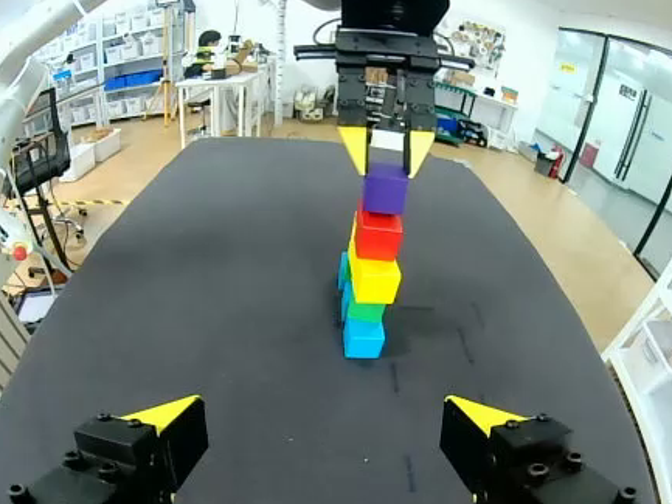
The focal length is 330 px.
the red cube at x=379, y=231 grip opening: 3.5 cm
the purple cube at x=385, y=182 width: 3.2 cm
distance camera to the purple cube at x=385, y=182: 22.2 cm
